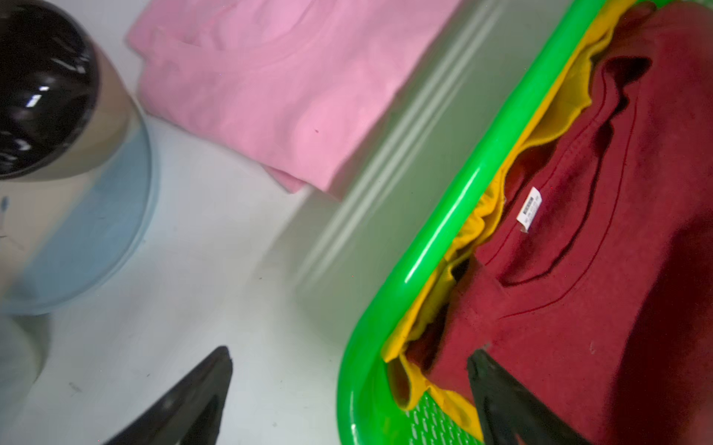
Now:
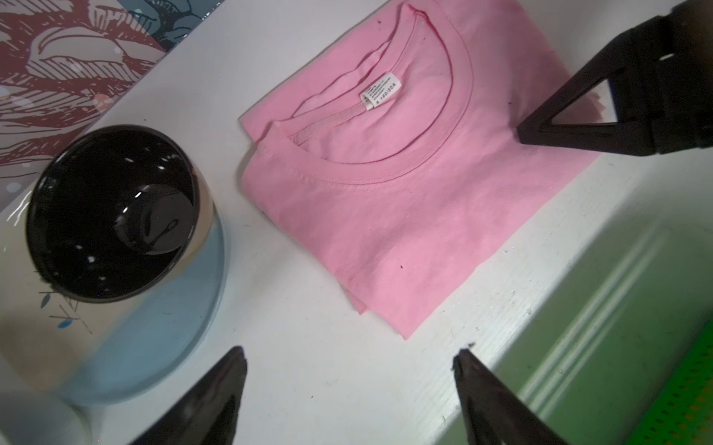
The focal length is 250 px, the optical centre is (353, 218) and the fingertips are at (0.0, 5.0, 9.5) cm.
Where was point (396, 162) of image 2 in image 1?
[293, 36]
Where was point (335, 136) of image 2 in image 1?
[224, 25]
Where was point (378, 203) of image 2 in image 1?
[282, 79]
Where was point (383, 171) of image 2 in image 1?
[282, 48]
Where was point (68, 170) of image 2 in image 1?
out of view
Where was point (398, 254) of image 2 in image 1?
[310, 120]
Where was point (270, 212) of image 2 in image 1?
[177, 117]
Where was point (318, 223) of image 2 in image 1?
[227, 114]
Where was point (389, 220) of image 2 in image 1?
[296, 93]
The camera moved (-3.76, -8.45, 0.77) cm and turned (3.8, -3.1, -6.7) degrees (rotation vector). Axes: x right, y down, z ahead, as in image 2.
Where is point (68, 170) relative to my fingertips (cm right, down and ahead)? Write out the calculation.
In image 1: out of view, so can't triangulate
Depth ≈ 16.9 cm
Right of the camera ≈ -19.3 cm
Down from the camera ≈ -3.0 cm
From the fingertips = (right, down, depth) - fingertips = (-19.3, -3.0, 16.9) - (0.0, 5.0, 9.5) = (-19.3, -8.0, 7.4) cm
Would the fingertips close on that exact spot? no
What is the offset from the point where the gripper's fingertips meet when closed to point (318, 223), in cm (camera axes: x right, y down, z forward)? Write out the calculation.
In image 1: (227, 114)
Lens distortion: small
With the camera's turn undone = (227, 114) rotated by (-3.8, 3.1, 6.7) degrees = (258, 123)
Shift in y = 123 - 223 = -100 px
Pixels from centre = 123 - 218 = -95 px
Depth = (focal length · move down - pixels from centre · move ahead) / shift = (250 · (-8.45) - (-95) · 0.77) / (-100) = (-2112.5 - (-73.15)) / (-100) = -2039.35 / (-100) = 20.4 cm
Right of the camera = (x - centre x) · depth / focal length = (318 - 353) · 20.4 / 250 = -2.9 cm
Down from the camera = (y - centre y) · depth / focal length = (223 - 218) · 20.4 / 250 = 0.4 cm
From the fingertips = (right, down, depth) - fingertips = (-2.9, 0.4, 20.4) - (0.0, 5.0, 9.5) = (-2.9, -4.6, 10.9) cm
Would the fingertips close on that exact spot? no
